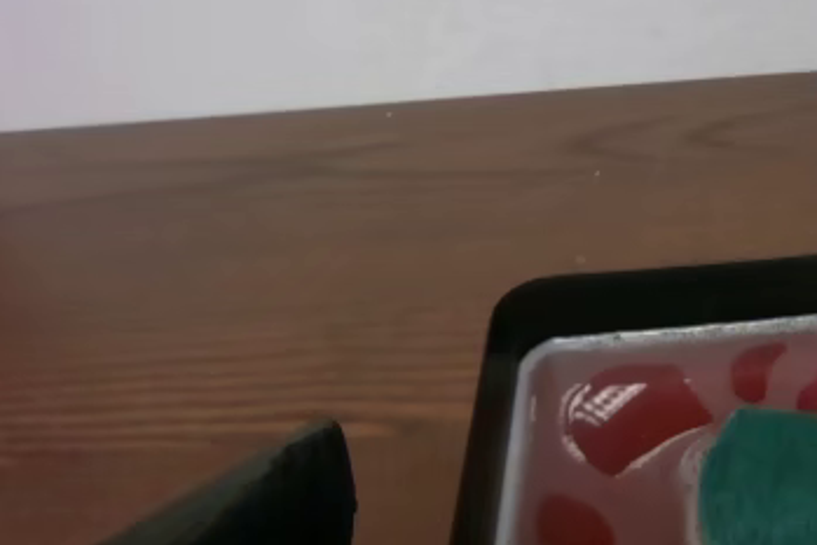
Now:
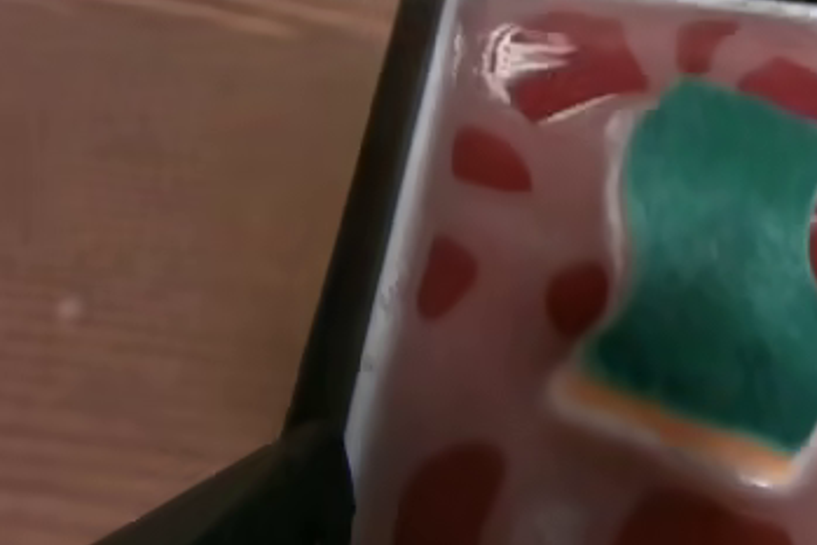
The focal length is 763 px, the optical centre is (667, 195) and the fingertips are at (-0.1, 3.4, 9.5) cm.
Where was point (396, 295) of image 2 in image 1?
out of view
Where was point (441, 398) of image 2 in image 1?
out of view
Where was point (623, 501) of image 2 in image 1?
out of view
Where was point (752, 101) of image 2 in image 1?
[810, 417]
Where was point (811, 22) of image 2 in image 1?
out of view
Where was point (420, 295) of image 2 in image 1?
out of view
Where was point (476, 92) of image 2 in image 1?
[554, 458]
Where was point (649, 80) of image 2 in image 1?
[711, 414]
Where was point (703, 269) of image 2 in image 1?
out of view
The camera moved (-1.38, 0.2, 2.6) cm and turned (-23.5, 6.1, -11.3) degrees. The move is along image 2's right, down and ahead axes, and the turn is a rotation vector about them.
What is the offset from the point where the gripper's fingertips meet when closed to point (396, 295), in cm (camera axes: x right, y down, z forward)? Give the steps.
Same point in image 1: out of view, so can't triangulate
Estimated depth ≈ 21.6 cm
Right of the camera = (x − centre x) × depth ÷ focal length = (396 − 667) × 21.6 ÷ 763 = -7.7 cm
Down from the camera = (y − centre y) × depth ÷ focal length = (295 − 195) × 21.6 ÷ 763 = 2.8 cm
Offset = (right, down, depth) − fingertips = (-7.7, 2.8, 21.6) − (-0.1, 3.4, 9.5) = (-7.6, -0.6, 12.1) cm
Would the fingertips close on that exact spot? no
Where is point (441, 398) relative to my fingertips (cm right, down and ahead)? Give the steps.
Same point in image 1: out of view, so can't triangulate
Estimated depth ≈ 20.3 cm
Right of the camera = (x − centre x) × depth ÷ focal length = (441 − 667) × 20.3 ÷ 763 = -6.0 cm
Down from the camera = (y − centre y) × depth ÷ focal length = (398 − 195) × 20.3 ÷ 763 = 5.4 cm
Offset = (right, down, depth) − fingertips = (-6.0, 5.4, 20.3) − (-0.1, 3.4, 9.5) = (-5.9, 2.0, 10.8) cm
Would the fingertips close on that exact spot? no
